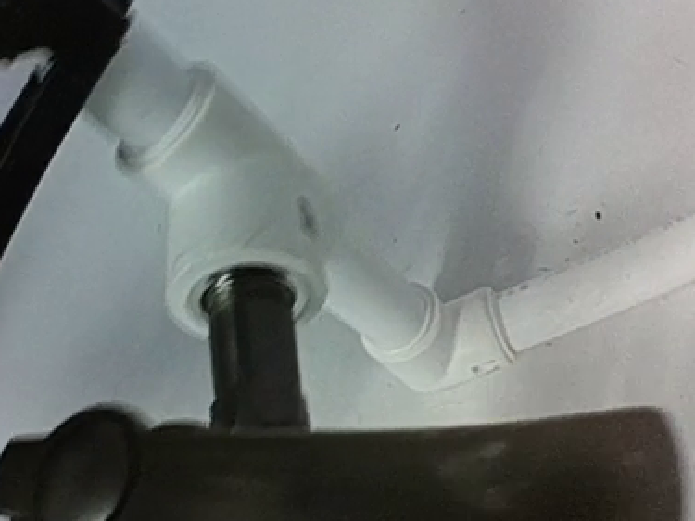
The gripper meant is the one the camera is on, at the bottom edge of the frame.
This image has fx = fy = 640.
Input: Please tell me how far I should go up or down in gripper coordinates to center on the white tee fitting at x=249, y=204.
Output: 2 cm up
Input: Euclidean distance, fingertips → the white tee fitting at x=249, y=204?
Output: 7 cm
